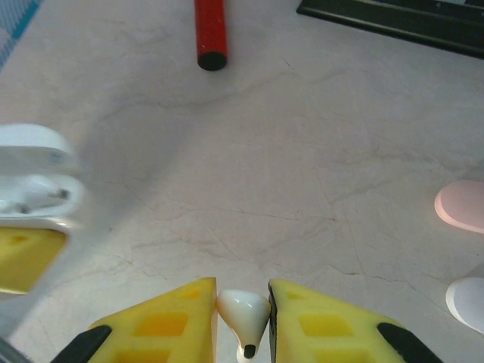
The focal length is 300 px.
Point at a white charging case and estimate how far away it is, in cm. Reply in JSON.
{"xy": [42, 192], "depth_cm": 12.0}
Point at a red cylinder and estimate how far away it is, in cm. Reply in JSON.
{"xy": [217, 44], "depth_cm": 37.0}
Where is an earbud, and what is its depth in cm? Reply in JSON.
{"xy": [244, 310], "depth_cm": 8.9}
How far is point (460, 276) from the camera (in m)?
0.26
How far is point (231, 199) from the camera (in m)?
0.34
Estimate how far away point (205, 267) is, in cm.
32.4
